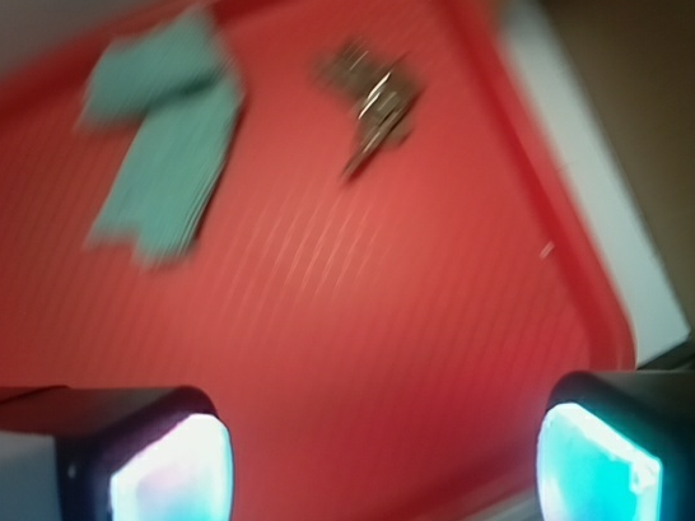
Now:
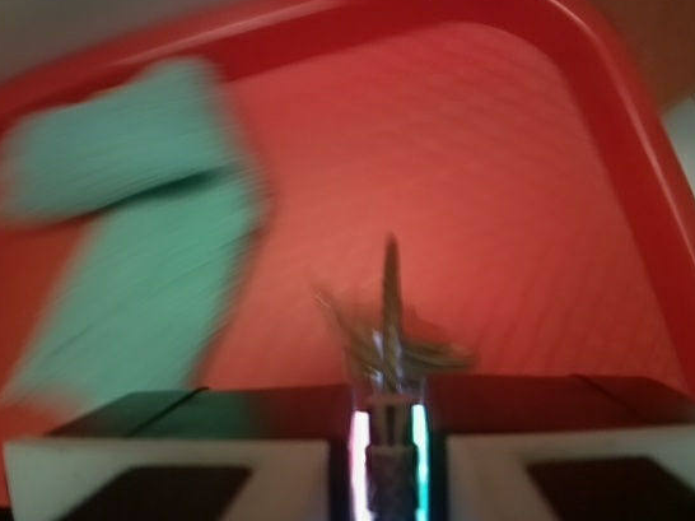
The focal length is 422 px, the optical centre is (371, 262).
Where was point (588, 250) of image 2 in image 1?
[456, 114]
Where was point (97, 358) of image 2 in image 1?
[142, 208]
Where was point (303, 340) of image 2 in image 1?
[271, 184]
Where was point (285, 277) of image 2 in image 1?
[257, 146]
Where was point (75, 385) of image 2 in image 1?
[129, 226]
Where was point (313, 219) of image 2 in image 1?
[271, 109]
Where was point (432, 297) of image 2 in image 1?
[352, 151]
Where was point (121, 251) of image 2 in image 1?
[151, 141]
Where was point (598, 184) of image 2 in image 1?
[461, 70]
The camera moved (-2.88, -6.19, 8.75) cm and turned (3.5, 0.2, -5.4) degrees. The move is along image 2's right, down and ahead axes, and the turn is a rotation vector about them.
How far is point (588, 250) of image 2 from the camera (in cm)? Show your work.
Match in image 1: (456, 114)
Lens distortion: small
With the camera's turn undone = (456, 114) rotated by (-3.5, -0.2, 5.4) degrees = (465, 151)
Parallax in x = 465 − 588 = -123 px
Pixels from centre = 465 − 371 = 94 px
Depth = (focal length × move right − pixels from centre × move ahead) / parallax = (422 × (-2.88) − 94 × 8.75) / (-123) = (-1215.36 − 822.5) / (-123) = -2037.86 / (-123) = 16.6 cm
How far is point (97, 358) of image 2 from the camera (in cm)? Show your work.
Match in image 1: (142, 208)
Lens distortion: too large to triangulate
Estimated depth ≈ 14.4 cm
